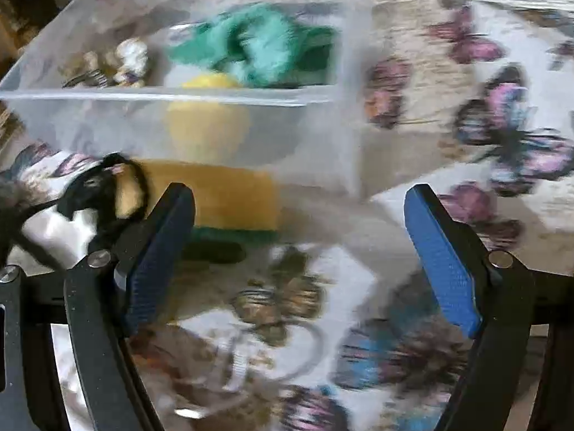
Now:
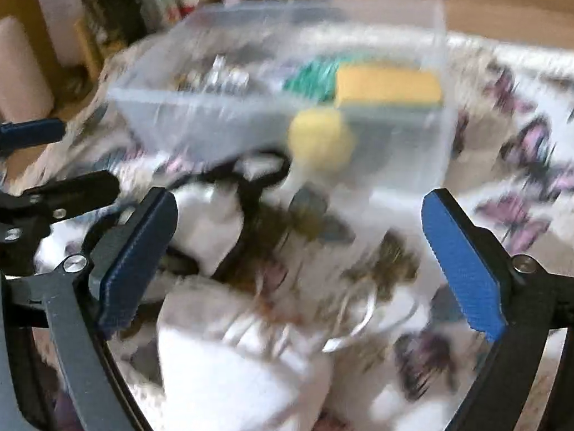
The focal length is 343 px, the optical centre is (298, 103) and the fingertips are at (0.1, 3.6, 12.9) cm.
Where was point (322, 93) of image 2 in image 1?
[209, 61]
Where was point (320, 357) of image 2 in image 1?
[180, 422]
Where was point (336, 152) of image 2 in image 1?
[224, 136]
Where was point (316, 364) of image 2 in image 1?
[179, 429]
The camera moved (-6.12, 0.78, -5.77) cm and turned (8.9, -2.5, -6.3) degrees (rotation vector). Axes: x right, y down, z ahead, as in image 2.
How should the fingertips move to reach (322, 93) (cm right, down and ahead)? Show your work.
Same point in image 1: (209, 61)
Lens distortion: small
Corrected for the turn = (209, 61) rotated by (-8.9, 2.5, 6.3) degrees = (228, 106)
Shift in x = 228 − 322 = -94 px
Pixels from centre = 228 − 298 = -70 px
Depth = (focal length × move right − pixels from centre × move ahead) ÷ shift = (343 × (-6.12) − (-70) × (-5.77)) ÷ (-94) = (-2099.16 − 403.9) ÷ (-94) = -2503.06 ÷ (-94) = 26.6 cm
Right of the camera = (x − centre x) × depth ÷ focal length = (322 − 298) × 26.6 ÷ 343 = 1.9 cm
Down from the camera = (y − centre y) × depth ÷ focal length = (93 − 103) × 26.6 ÷ 343 = -0.8 cm
From the fingertips = (right, down, depth) − fingertips = (1.9, -0.8, 26.6) − (0.1, 3.6, 12.9) = (1.8, -4.4, 13.7) cm
Between the fingers? no
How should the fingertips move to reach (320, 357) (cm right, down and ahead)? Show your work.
Same point in image 1: (180, 422)
Lens distortion: too large to triangulate
Depth by eye ≈ 11.5 cm
Right of the camera ≈ 0.9 cm
Down from the camera ≈ 10.7 cm
From the fingertips = (right, down, depth) − fingertips = (0.9, 10.7, 11.5) − (0.1, 3.6, 12.9) = (0.8, 7.1, -1.4) cm
Between the fingers? no
